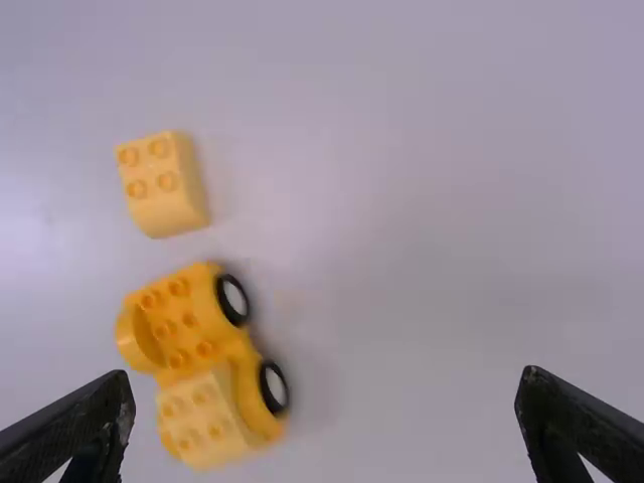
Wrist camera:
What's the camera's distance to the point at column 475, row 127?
The point at column 475, row 127 sits about 18.2 cm away.
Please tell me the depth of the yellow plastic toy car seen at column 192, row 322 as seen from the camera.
I'd say 18.8 cm.
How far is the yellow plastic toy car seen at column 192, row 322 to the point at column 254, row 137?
Approximately 9.5 cm.
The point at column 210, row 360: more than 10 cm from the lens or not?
yes
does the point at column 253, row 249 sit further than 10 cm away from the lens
yes
